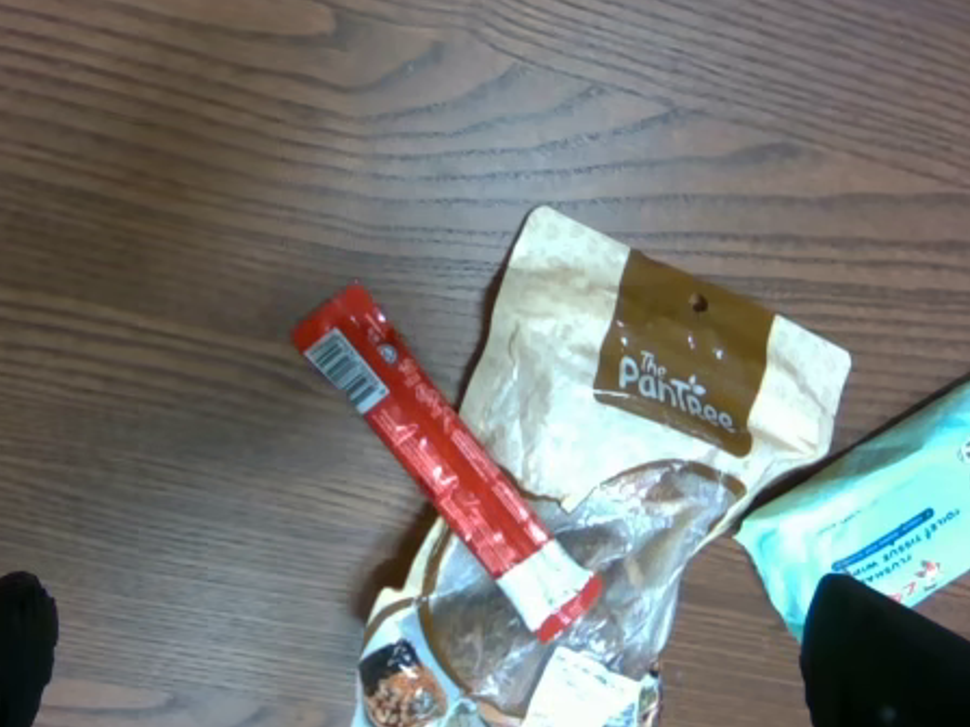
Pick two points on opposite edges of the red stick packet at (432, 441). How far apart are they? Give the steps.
Real span ~ 15.6 cm
Endpoints: (320, 306), (578, 616)
Span in pixels = sqrt((578 - 320)**2 + (616 - 306)**2) = 403 px
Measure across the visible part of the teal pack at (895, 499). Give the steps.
Real span ~ 7.2 cm
Endpoints: (860, 444), (947, 581)
Span in pixels = sqrt((947 - 860)**2 + (581 - 444)**2) = 162 px
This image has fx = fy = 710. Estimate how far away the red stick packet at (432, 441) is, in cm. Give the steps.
Depth = focal length * real span / span in pixels = 710 * 15.6 / 403 = 27.5 cm
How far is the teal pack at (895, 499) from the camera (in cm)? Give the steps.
Depth = focal length * real span / span in pixels = 710 * 7.2 / 162 = 31.6 cm
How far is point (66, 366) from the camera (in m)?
0.261
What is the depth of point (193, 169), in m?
0.250
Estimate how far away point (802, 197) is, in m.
0.279
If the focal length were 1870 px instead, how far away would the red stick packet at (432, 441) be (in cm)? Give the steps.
Depth = focal length * real span / span in pixels = 1870 * 15.6 / 403 = 72.4 cm
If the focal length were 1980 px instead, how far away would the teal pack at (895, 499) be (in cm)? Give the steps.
Depth = focal length * real span / span in pixels = 1980 * 7.2 / 162 = 88.0 cm
